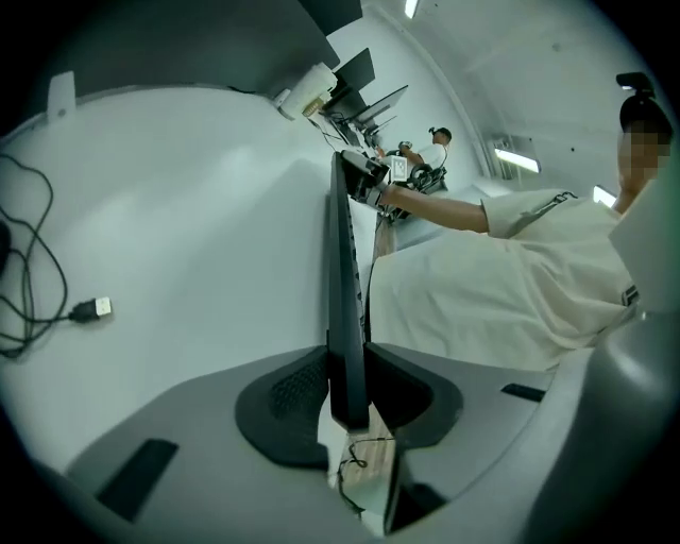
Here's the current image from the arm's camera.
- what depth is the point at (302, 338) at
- It's roughly 7.4 inches from the lens.
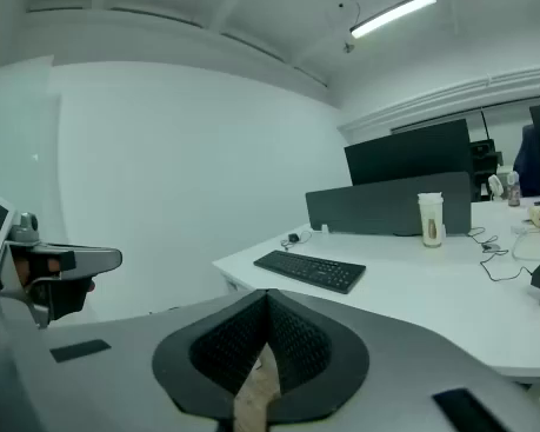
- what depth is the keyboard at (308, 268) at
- It's roughly 24.0 inches from the lens.
